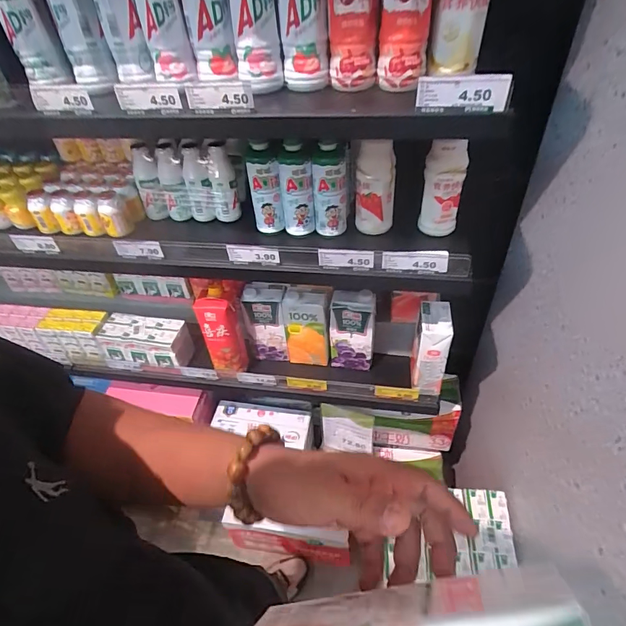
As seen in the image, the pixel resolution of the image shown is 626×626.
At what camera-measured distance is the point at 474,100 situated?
0.47 metres

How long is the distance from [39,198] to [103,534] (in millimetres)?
673

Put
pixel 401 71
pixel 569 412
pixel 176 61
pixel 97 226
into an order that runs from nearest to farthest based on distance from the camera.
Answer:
pixel 401 71
pixel 176 61
pixel 569 412
pixel 97 226

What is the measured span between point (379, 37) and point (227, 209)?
40.0 cm

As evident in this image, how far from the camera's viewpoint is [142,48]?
0.59 m

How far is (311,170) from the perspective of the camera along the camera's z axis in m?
0.68

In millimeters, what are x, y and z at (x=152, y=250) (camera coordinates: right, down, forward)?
(-280, -109, 716)

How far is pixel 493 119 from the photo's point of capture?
0.50m

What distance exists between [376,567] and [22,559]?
249 mm

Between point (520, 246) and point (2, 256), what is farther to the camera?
point (520, 246)

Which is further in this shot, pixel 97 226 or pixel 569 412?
pixel 97 226

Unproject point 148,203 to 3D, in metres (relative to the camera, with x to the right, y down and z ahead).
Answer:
(-0.323, -0.215, 0.805)

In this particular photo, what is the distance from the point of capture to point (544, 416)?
0.73 m

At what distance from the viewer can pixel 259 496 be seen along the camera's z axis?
30.7 cm

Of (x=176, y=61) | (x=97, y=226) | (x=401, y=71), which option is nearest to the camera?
(x=401, y=71)

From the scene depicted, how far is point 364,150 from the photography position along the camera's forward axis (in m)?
0.65

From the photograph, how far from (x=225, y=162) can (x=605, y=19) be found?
1.992 ft

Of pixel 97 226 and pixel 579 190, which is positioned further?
pixel 97 226

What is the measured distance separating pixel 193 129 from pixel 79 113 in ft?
0.55

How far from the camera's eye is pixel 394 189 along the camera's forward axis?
0.69 m

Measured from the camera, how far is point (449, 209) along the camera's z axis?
27.13 inches

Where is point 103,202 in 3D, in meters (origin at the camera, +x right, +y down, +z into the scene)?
(-0.377, -0.198, 0.736)

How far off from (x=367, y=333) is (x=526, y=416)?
1.146 feet
